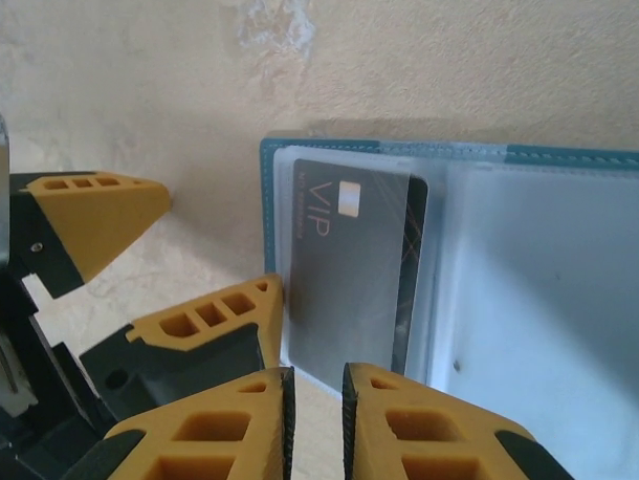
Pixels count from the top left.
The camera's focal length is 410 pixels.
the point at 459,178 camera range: 12 centimetres
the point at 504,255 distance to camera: 12 centimetres
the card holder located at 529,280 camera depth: 11 centimetres
